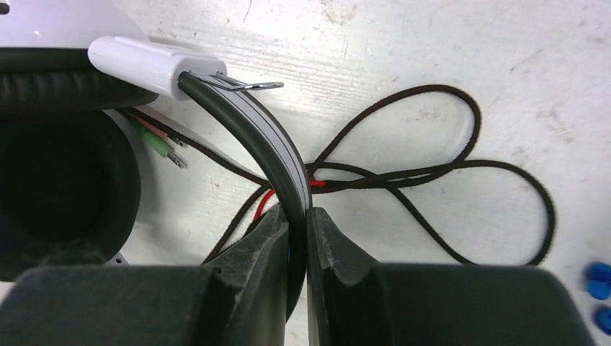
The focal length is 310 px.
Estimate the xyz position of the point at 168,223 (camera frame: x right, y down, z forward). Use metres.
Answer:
(-0.098, 0.037, 0.227)

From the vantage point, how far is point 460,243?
0.209m

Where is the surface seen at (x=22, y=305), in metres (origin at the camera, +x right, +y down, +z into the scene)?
(-0.028, 0.013, 0.031)

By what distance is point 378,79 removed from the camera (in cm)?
19.9

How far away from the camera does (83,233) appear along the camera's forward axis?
17.9 cm

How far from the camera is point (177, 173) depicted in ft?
0.724

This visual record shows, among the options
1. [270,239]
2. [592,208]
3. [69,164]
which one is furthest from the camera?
[592,208]

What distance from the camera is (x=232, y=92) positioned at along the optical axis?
0.125 meters

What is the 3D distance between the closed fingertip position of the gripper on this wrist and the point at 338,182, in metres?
0.067

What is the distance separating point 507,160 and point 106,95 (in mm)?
225

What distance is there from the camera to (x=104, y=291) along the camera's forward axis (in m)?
0.032

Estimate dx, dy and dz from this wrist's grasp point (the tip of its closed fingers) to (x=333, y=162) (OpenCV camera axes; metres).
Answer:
(0.023, -0.025, 0.059)

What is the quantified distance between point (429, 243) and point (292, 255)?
128 millimetres

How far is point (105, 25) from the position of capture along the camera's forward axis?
0.419 ft

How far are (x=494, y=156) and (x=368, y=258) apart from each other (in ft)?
0.529

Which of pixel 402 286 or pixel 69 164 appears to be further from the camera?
pixel 69 164

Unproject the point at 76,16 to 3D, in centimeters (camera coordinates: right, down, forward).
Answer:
(-8.9, -6.1, 12.1)

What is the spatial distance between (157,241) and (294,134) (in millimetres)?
129

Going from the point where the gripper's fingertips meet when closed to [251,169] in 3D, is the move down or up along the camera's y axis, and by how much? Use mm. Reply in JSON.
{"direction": "up", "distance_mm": 21}

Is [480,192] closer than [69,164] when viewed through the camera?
No

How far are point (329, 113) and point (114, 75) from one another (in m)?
0.124

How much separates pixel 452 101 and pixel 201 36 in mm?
168

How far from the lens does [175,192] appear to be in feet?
0.731

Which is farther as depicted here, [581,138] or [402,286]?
[581,138]

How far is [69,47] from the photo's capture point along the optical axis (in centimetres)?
11.6

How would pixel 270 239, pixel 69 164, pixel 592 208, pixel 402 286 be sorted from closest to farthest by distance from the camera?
pixel 402 286 → pixel 270 239 → pixel 69 164 → pixel 592 208

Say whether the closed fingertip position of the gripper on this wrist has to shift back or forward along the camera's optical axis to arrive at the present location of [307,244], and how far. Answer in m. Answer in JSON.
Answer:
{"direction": "back", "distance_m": 0.029}
